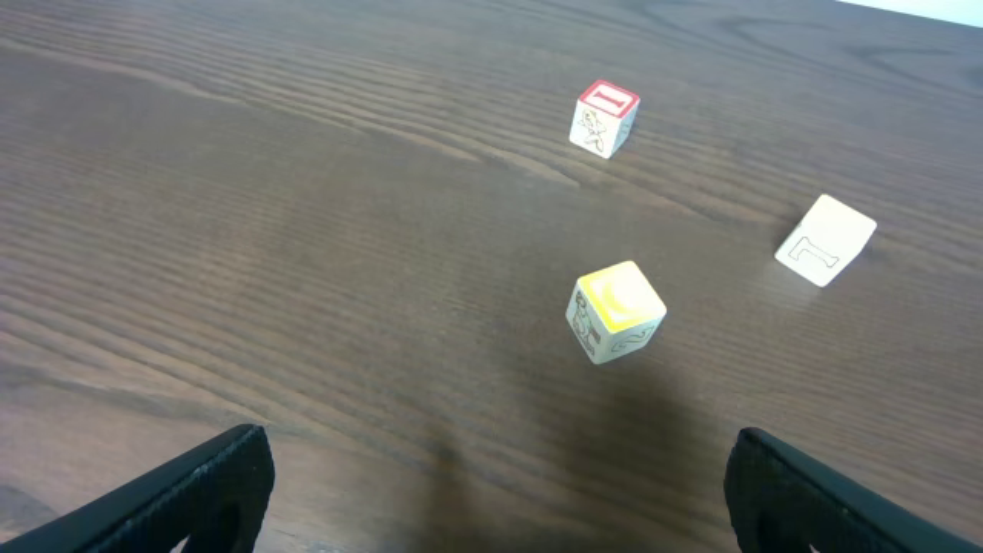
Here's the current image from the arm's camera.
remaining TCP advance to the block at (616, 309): 11.2 centimetres
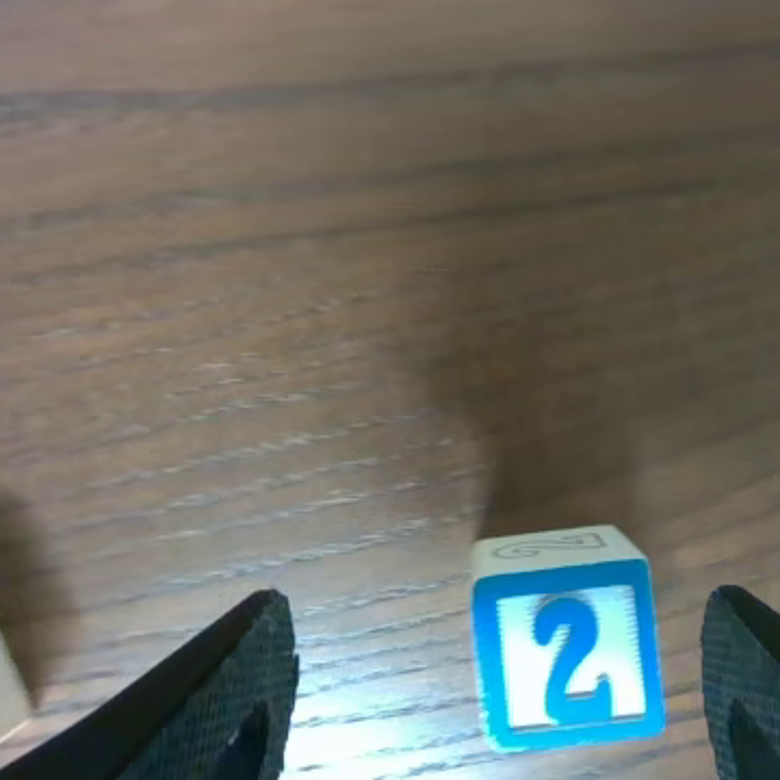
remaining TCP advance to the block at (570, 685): 0.9 centimetres
